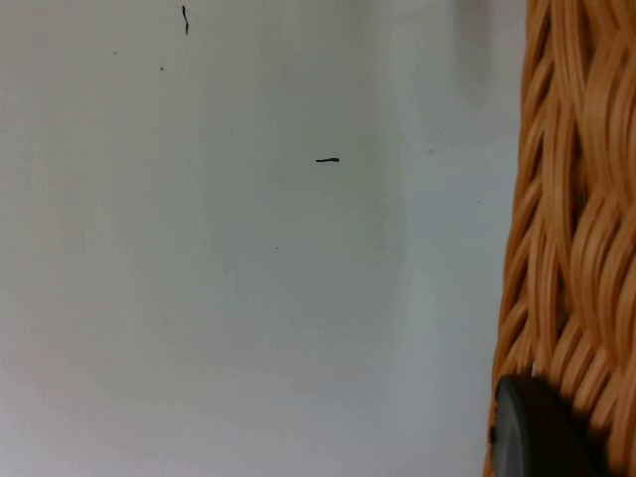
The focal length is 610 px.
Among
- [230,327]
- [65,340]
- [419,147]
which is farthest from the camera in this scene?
[419,147]

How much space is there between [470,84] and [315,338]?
184mm

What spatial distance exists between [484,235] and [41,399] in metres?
0.272

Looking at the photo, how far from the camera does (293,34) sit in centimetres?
33.0

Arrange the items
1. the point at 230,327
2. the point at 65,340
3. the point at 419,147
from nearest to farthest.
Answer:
the point at 65,340 → the point at 230,327 → the point at 419,147

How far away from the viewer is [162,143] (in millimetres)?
306

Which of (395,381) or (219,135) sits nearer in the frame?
(219,135)

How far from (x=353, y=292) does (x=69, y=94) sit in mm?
183

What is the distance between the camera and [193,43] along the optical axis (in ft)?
1.011

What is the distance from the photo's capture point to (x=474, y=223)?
1.284 feet

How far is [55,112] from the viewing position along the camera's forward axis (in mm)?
285

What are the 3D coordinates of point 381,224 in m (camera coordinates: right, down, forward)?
(0.036, -0.015, 0.363)

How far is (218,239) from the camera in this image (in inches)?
12.69

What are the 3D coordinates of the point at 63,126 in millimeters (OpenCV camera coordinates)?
(-120, -57, 287)

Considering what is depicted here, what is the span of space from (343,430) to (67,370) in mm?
160

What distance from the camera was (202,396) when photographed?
12.85 inches

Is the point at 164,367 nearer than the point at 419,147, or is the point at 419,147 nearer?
the point at 164,367

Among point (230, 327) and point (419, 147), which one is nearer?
point (230, 327)

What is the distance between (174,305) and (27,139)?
0.104 metres

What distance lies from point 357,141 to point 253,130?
0.205 feet

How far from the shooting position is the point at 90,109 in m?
0.291

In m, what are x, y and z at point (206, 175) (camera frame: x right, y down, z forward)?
(-0.060, -0.039, 0.317)

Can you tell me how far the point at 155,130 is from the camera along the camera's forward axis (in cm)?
30.4
